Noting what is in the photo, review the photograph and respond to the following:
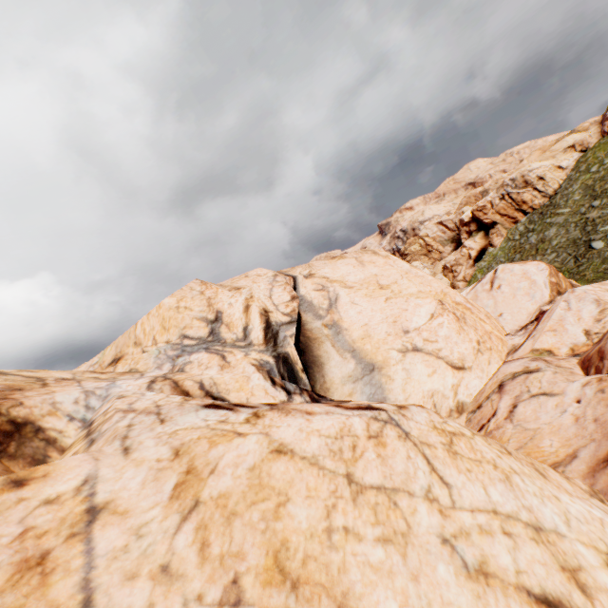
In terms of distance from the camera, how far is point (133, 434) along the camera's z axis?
13.8ft

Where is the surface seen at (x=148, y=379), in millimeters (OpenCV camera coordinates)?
(-3435, 1670, 6723)

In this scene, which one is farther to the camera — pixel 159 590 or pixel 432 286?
pixel 432 286

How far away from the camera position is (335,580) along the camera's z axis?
9.88 ft

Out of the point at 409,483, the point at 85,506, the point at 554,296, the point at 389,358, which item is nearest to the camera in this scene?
the point at 85,506

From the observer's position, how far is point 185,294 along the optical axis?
9.69 metres

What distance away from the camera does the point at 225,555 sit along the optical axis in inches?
115

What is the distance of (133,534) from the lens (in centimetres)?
291

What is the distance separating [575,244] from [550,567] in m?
38.1

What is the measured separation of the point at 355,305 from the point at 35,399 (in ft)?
32.7

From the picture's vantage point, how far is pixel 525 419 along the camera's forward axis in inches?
297

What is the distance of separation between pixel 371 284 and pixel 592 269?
1055 inches

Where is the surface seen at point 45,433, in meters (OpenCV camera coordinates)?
(-3.94, 1.97, 4.62)

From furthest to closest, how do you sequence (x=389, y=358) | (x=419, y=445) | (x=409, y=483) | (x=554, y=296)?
(x=554, y=296) → (x=389, y=358) → (x=419, y=445) → (x=409, y=483)

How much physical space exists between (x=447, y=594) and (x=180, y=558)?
2761 millimetres

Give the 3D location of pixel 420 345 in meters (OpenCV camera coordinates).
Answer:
(4.20, 1.49, 10.96)

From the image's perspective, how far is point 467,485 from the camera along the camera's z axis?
4422 millimetres

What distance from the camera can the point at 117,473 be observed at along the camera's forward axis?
3.53m

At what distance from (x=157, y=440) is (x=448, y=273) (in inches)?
2048

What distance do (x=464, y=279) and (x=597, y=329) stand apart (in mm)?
38638

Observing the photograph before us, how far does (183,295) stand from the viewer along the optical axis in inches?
379

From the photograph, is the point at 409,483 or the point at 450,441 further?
the point at 450,441

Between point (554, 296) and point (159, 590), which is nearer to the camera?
point (159, 590)
